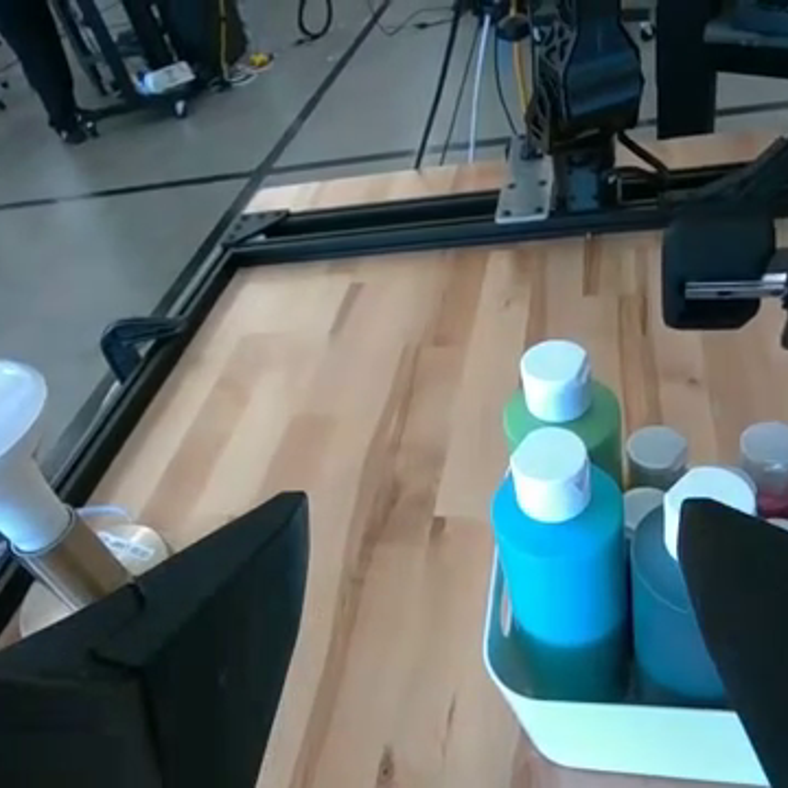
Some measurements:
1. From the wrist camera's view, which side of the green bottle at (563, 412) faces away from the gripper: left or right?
right
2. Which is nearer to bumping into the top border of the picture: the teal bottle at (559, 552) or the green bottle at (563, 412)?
the green bottle
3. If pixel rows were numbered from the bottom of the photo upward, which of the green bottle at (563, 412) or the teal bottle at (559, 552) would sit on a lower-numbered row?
the teal bottle
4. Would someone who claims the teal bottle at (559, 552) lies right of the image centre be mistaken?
no
